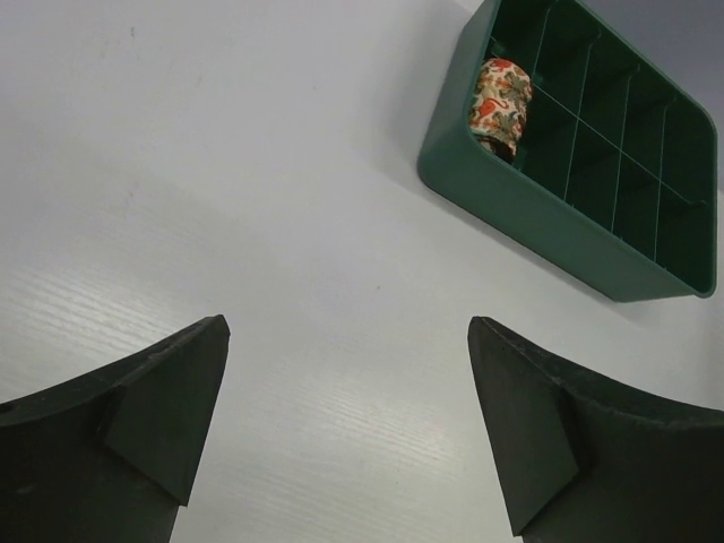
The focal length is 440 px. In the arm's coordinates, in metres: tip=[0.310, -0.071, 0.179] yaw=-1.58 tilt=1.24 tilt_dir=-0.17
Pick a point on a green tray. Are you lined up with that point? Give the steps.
Green tray: pixel (606, 191)
Spot straight below the gripper: (249, 373)
Offset right in the image: about 0.307 m
Offset up in the image: about 0.174 m
Image right, in the arm's axes = (cos(yaw), sin(yaw)) = (cos(-1.58), sin(-1.58)) = (-0.009, -1.000)
Image up, in the arm's axes = (-sin(yaw), cos(yaw)) = (1.000, -0.009)
Move = offset right * image right + offset up * image up = 0.307 * (-0.009, -1.000) + 0.174 * (1.000, -0.009) = (0.171, -0.309) m
New position = tip + move = (0.310, -0.071) + (0.171, -0.309) = (0.481, -0.380) m
Length of the move = sqrt(0.171^2 + (-0.309)^2) = 0.353 m
Lined up (within 0.02 m)? 0.353 >= 0.02, so no
